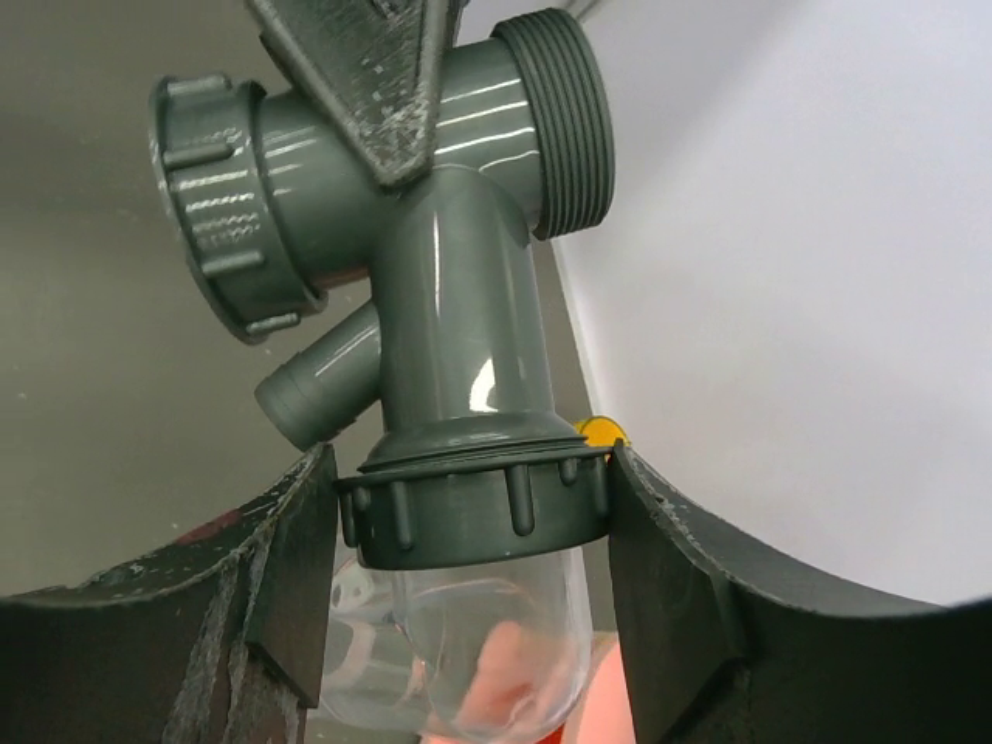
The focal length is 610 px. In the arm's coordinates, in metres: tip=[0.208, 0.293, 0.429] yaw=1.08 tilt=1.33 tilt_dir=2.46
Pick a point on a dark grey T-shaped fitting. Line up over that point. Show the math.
Dark grey T-shaped fitting: at (476, 476)
Where the gripper would land: (480, 459)
Gap right in the picture ≈ -0.016 m
Gap up in the picture ≈ -0.011 m
Picture right, in the arm's axes = (cos(yaw), sin(yaw)) = (cos(1.08), sin(1.08)) = (0.471, 0.882)
Picture up, in the arm's axes = (-sin(yaw), cos(yaw)) = (-0.882, 0.471)
Move = gap right × picture right + gap up × picture up = -0.016 × (0.471, 0.882) + (-0.011) × (-0.882, 0.471) = (0.002, -0.019) m
Goal = tip + move = (0.208, 0.293) + (0.002, -0.019) = (0.210, 0.274) m
Distance to move = √(0.002² + (-0.019)²) = 0.019 m
Lined up to begin with (within 0.02 m)? 0.019 < 0.02, so yes
